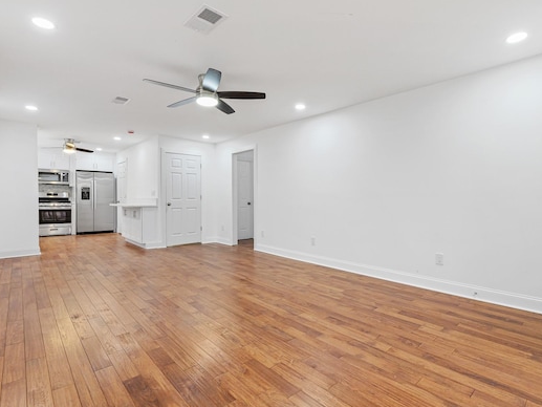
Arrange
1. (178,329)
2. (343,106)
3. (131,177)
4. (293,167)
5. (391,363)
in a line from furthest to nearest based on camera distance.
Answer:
(131,177) → (293,167) → (343,106) → (178,329) → (391,363)

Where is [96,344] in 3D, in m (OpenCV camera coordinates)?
(-1.33, 1.08, 2.28)

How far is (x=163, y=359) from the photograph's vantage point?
2.06 metres

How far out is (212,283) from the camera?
3794mm

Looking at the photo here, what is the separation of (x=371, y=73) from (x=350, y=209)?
1.95 meters

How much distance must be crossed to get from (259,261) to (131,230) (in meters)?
3.88

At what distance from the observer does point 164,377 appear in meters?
1.85

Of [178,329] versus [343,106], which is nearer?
[178,329]

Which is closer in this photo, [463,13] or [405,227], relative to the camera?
[463,13]

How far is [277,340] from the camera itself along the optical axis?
228 centimetres

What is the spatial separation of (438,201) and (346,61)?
1.97 meters

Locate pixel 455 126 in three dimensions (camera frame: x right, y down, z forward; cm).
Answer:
(216, -90, 320)

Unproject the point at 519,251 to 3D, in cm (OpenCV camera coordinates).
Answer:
(253, 48, 278)

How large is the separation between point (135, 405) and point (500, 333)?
8.97 ft

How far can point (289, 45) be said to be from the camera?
8.50 ft

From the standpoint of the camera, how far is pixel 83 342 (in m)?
2.31

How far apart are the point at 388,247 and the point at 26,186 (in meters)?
6.64

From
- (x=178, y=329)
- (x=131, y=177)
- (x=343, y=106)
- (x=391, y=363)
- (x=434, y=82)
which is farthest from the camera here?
(x=131, y=177)

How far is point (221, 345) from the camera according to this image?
2.22m

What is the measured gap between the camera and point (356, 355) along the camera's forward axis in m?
2.05

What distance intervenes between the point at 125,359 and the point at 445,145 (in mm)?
3775

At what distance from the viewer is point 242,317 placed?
8.94 feet

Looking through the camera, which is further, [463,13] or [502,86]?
[502,86]
